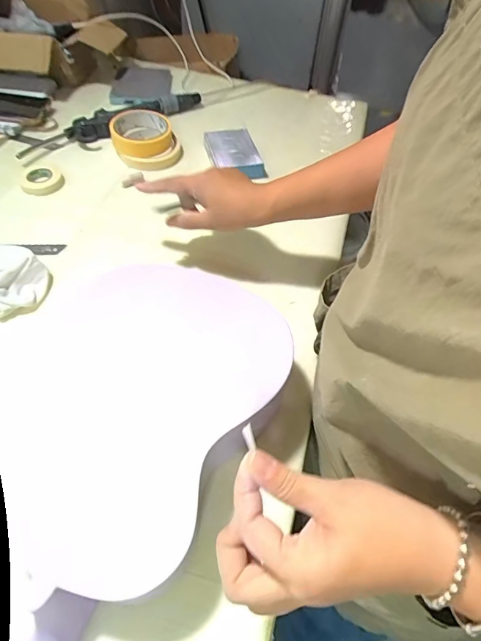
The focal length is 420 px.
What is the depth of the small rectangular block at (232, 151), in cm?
62.6
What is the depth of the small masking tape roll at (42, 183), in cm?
57.7
